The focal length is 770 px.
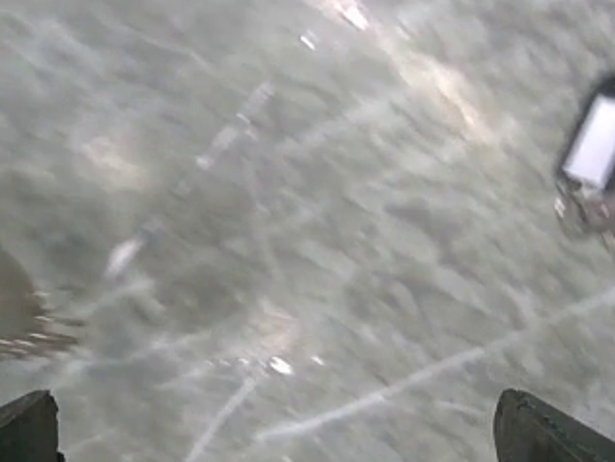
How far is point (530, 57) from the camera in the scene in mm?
292

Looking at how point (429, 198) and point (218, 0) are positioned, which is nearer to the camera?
point (429, 198)

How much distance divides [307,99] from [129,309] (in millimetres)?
118

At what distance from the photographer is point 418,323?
296mm

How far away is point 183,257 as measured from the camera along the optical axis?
327 millimetres

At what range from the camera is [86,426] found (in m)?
0.336

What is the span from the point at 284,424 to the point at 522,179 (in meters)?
0.135

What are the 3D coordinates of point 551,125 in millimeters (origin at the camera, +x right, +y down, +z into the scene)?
(90, -39, 288)

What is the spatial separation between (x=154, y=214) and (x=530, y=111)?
0.523ft

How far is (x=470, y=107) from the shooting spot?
0.973 feet

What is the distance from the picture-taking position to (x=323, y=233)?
0.310 m

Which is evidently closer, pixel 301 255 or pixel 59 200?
pixel 301 255

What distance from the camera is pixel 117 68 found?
13.46 inches

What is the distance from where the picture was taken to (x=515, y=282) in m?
0.287

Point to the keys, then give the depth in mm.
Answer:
[602,142], 277 mm

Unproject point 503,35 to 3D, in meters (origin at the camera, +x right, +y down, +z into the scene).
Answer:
(0.073, -0.072, 0.295)

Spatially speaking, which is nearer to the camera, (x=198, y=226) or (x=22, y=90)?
(x=198, y=226)

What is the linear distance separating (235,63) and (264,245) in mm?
77
